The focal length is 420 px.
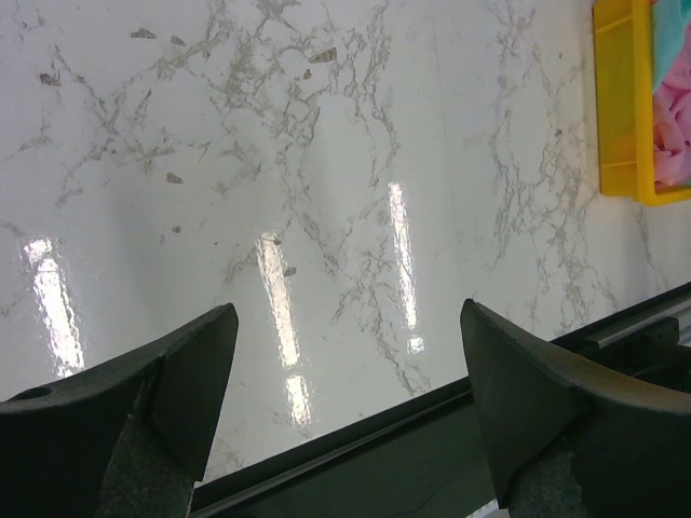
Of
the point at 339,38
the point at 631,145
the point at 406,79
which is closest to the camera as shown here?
the point at 339,38

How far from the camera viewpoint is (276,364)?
12.71 inches

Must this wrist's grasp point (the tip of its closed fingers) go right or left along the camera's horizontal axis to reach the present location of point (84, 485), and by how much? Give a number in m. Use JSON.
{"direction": "left", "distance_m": 0.041}

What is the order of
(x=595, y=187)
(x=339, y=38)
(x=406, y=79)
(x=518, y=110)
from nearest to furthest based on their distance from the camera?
(x=339, y=38), (x=406, y=79), (x=518, y=110), (x=595, y=187)

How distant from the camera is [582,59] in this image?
0.47 meters

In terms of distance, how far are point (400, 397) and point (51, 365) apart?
26.6 cm

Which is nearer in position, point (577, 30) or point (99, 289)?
point (99, 289)

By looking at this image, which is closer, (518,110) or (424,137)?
(424,137)

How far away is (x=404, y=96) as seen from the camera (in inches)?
14.25

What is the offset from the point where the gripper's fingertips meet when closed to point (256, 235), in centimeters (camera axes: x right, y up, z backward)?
(-6.8, 3.7, -16.0)

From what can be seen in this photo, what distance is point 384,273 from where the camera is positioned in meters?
0.36

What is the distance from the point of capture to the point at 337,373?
1.142ft

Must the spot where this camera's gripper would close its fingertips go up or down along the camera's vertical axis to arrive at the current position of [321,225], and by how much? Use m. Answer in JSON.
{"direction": "up", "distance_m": 0.047}

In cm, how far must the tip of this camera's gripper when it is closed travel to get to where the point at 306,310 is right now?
18.6

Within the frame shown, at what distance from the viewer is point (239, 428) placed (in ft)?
1.02

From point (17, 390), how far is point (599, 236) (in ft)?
1.87

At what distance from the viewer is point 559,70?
454 millimetres

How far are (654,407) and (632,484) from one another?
1.2cm

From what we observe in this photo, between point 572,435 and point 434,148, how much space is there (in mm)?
335

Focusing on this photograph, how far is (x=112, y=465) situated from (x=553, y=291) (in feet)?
1.57

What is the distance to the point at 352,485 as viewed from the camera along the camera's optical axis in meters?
0.36

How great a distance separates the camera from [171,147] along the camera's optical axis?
0.28 m

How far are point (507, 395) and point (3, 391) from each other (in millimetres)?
281

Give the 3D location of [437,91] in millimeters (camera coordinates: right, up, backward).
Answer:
(77, 152, -379)

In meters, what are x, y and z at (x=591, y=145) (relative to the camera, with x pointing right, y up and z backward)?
(0.278, 0.135, -0.488)

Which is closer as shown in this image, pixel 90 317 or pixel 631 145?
pixel 90 317

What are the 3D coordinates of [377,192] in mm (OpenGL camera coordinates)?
(22, 57, -355)
